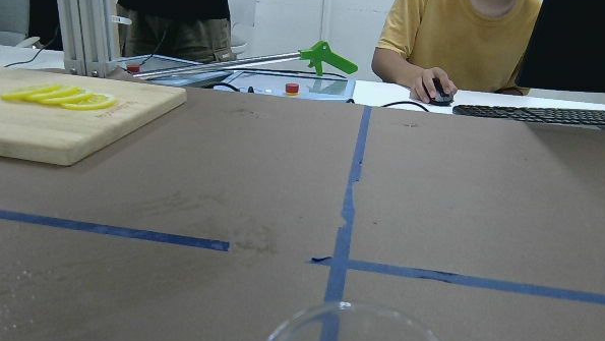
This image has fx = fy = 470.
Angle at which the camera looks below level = 23 degrees
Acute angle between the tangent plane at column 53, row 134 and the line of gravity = 90 degrees
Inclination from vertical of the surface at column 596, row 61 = 5 degrees
